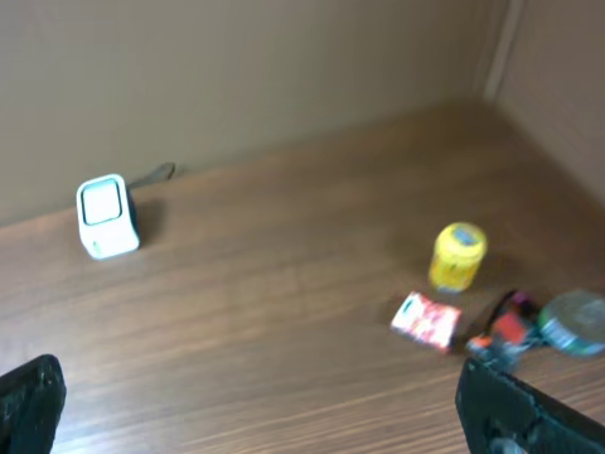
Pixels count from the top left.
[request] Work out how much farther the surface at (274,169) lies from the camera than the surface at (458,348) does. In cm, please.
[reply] approx. 25.5 centimetres
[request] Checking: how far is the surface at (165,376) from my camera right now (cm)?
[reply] approx. 55.5 centimetres
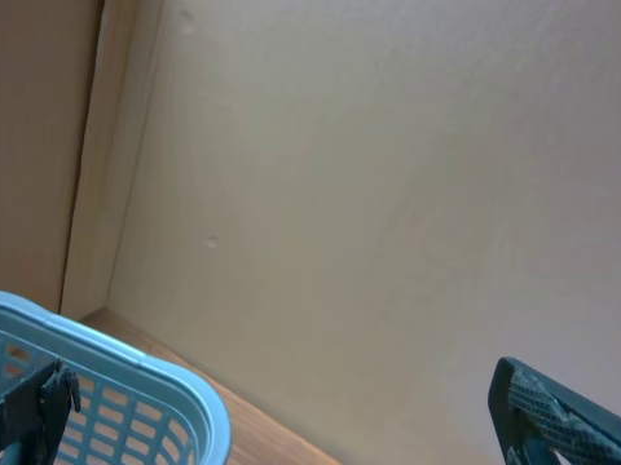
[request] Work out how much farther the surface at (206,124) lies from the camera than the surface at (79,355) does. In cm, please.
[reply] approx. 26.7 centimetres
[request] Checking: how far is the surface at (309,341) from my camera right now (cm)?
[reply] approx. 68.4 centimetres
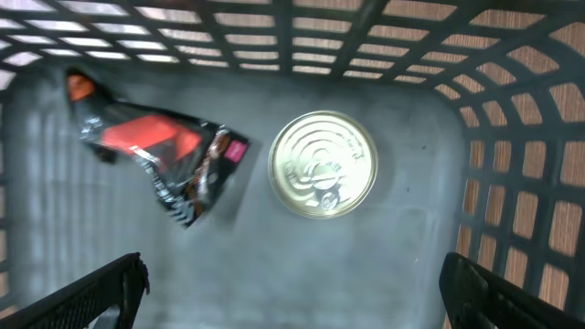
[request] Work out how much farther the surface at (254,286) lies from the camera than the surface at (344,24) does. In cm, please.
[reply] approx. 11.4 centimetres
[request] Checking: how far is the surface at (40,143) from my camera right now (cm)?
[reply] approx. 24.0 centimetres
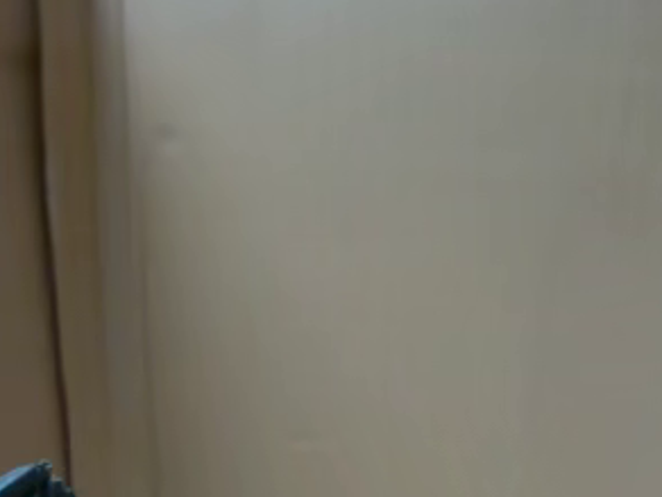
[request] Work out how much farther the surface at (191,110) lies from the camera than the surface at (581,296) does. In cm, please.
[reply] approx. 12.8 centimetres
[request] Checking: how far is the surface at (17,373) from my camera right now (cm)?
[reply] approx. 72.0 centimetres
